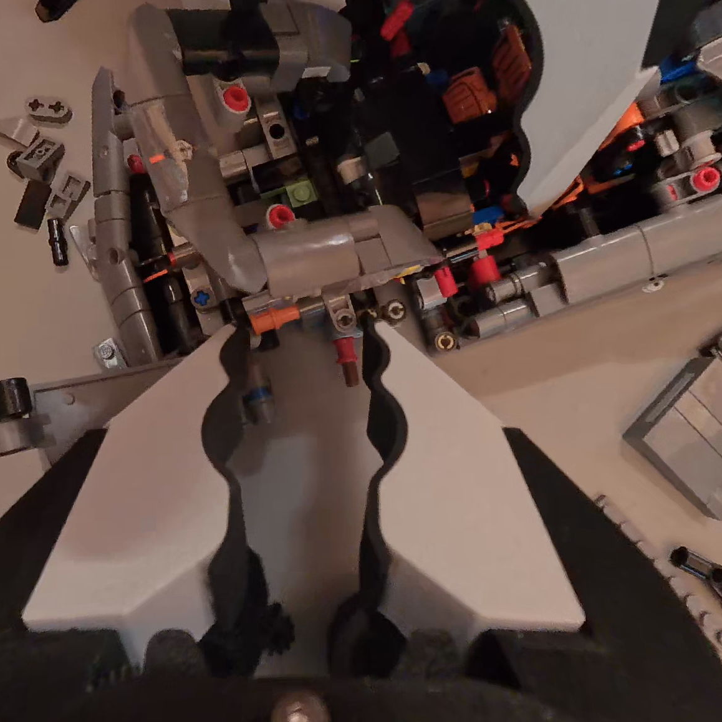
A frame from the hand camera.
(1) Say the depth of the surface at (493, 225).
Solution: About 167 mm.
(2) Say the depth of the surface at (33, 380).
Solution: About 164 mm.
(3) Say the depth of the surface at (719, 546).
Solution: About 191 mm.
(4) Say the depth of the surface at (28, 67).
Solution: About 177 mm.
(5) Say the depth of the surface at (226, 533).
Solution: About 70 mm.
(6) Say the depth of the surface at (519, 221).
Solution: About 167 mm.
